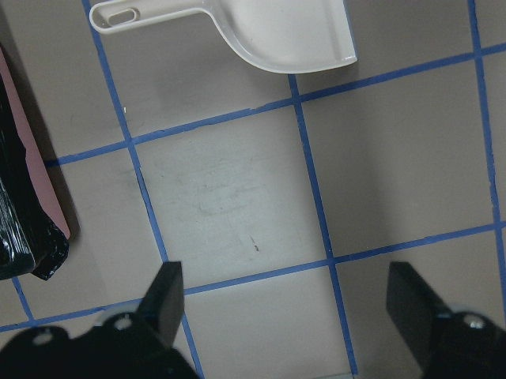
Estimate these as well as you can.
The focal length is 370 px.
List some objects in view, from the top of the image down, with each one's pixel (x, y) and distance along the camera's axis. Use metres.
- white plastic dustpan: [285, 36], 0.471 m
- black and pink object: [35, 233], 0.445 m

